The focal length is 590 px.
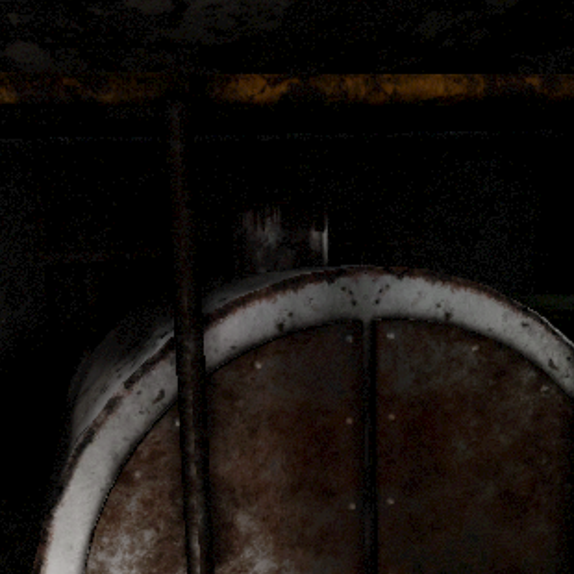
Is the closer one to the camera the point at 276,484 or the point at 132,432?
the point at 132,432

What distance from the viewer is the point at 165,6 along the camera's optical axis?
740 centimetres

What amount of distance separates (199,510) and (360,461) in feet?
3.52

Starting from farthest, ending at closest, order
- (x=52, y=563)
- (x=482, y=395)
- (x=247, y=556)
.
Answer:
(x=482, y=395)
(x=247, y=556)
(x=52, y=563)

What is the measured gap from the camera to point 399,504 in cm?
325

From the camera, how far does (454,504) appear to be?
3.36 meters

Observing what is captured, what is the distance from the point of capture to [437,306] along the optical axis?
3.34 metres

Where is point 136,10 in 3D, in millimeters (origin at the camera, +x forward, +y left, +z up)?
(7393, 1885, 3320)

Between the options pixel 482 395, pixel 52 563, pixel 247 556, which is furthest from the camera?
pixel 482 395

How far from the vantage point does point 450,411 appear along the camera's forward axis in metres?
3.34

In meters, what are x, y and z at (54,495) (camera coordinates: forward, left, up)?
(2.71, 1.16, -1.04)

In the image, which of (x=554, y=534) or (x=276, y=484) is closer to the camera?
(x=276, y=484)

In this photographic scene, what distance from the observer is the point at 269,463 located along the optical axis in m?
3.01

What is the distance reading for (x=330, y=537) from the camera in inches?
123

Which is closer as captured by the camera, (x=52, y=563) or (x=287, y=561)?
(x=52, y=563)

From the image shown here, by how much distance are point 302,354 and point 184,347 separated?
84cm

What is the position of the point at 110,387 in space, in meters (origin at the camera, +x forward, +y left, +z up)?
(3.01, 0.95, -0.54)

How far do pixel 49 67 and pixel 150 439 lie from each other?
797 cm

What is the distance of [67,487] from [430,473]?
76.3 inches

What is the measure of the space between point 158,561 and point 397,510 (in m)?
1.32

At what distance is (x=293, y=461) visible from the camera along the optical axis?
3.05 metres

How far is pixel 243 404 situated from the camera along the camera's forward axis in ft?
9.71

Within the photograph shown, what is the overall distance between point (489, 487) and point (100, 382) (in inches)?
90.7
